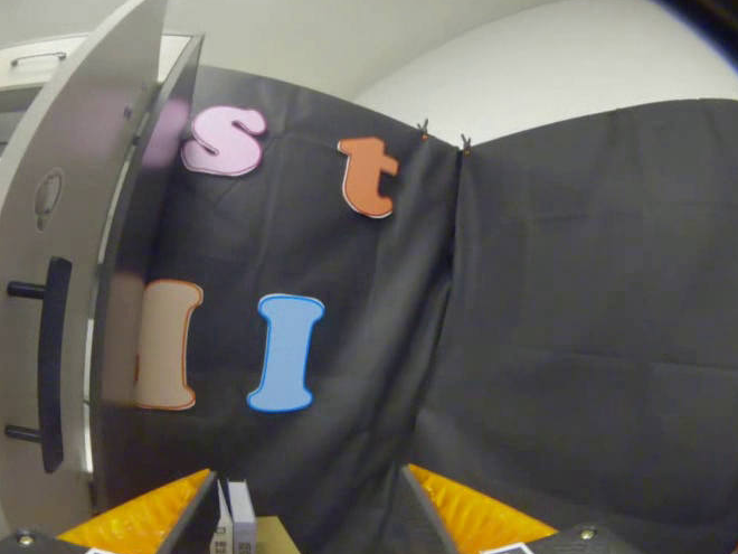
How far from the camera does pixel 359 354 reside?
905mm

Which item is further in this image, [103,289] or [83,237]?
[103,289]

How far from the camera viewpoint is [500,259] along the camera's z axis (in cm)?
94.0

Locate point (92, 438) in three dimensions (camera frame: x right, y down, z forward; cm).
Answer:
(-32.3, 21.0, 28.5)

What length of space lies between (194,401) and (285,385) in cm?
22.7

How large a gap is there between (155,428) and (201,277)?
40.5 centimetres

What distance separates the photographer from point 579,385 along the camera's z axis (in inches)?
25.44

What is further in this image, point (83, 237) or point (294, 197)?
point (294, 197)

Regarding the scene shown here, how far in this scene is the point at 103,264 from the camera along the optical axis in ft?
1.07

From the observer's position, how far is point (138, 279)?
519 mm

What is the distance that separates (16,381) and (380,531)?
1136 mm

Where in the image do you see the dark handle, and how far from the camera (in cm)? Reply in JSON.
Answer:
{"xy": [48, 364], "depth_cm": 13.4}

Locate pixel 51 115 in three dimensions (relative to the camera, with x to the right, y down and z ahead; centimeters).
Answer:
(-18.1, -12.6, 13.2)

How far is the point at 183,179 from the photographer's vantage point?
2.332 ft

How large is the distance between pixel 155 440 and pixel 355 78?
9.099 ft

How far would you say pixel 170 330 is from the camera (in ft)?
2.16

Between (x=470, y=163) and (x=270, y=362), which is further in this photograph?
(x=470, y=163)

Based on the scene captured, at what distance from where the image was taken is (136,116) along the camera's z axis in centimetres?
34.9
